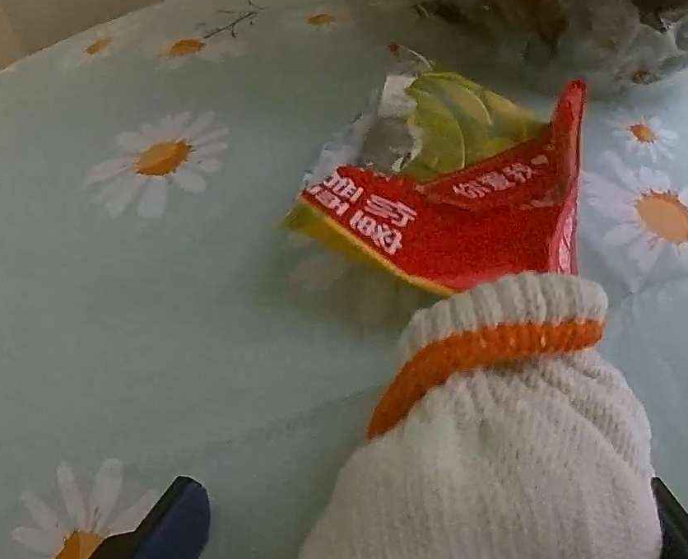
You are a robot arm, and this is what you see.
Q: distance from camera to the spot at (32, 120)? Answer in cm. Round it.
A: 23 cm
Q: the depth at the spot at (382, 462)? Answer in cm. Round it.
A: 8 cm
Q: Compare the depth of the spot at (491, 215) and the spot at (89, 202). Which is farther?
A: The spot at (89, 202)
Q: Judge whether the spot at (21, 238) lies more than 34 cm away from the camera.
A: No
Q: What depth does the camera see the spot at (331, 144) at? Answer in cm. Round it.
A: 18 cm
